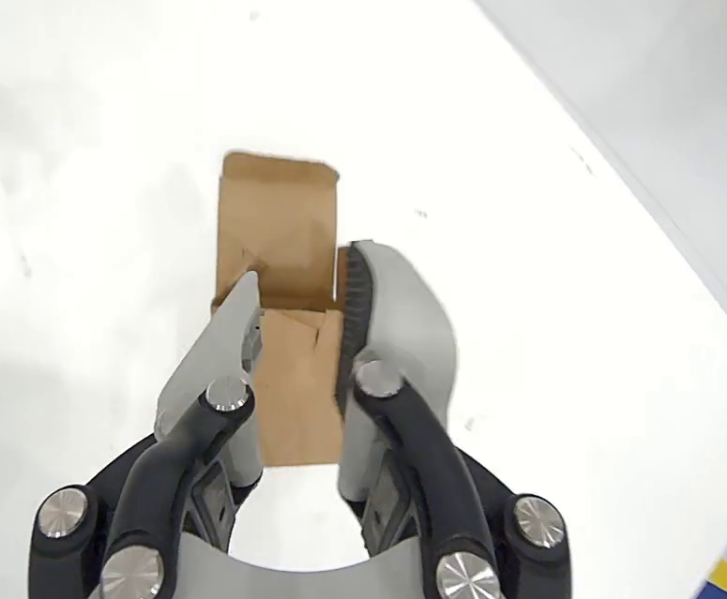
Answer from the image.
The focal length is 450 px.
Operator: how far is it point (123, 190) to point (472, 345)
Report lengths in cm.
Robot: 26.4 centimetres
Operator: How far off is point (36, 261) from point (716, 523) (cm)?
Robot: 60.1 centimetres
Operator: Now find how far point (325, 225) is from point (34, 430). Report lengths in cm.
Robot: 21.8 centimetres
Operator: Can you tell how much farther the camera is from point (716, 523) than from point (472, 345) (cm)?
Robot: 9.0 centimetres
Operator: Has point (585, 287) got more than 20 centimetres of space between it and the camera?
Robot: Yes
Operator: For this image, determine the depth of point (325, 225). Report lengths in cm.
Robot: 30.2 centimetres
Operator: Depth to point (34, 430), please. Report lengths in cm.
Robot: 25.6 centimetres
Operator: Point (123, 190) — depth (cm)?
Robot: 26.5 centimetres
